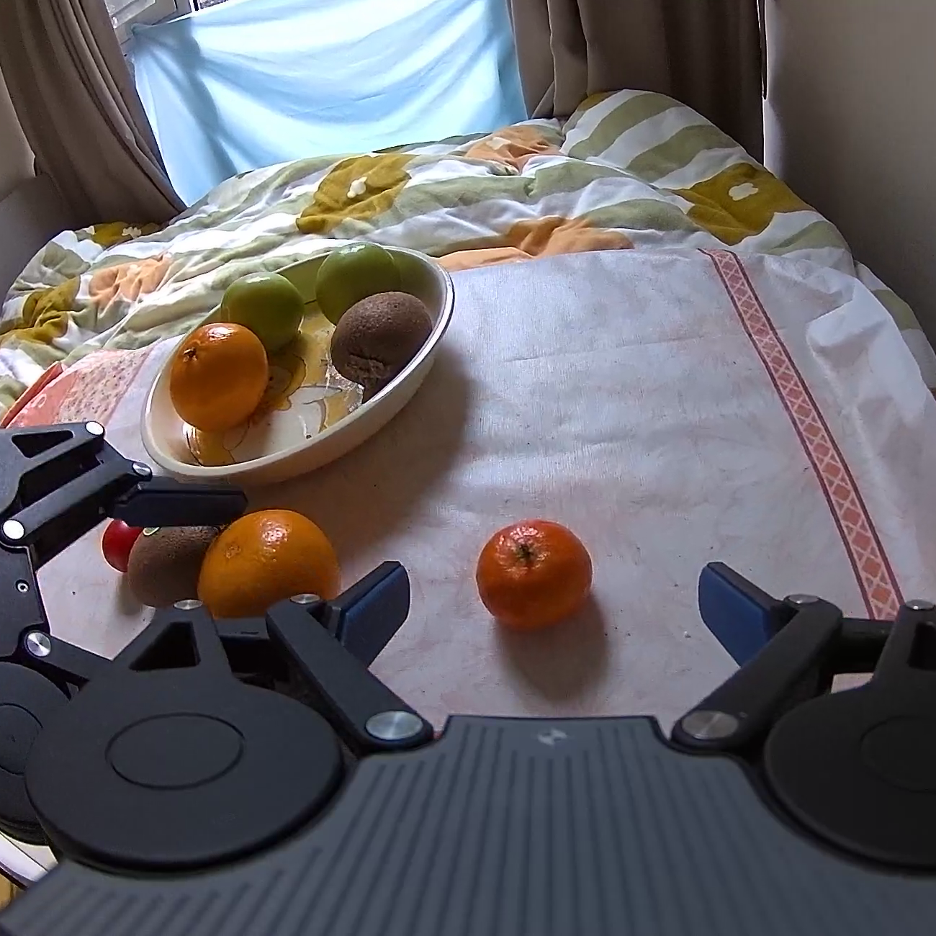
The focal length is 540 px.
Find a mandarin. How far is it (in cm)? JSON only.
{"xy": [536, 573], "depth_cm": 16.9}
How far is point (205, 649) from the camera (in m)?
0.063
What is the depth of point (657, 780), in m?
0.047
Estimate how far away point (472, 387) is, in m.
0.275
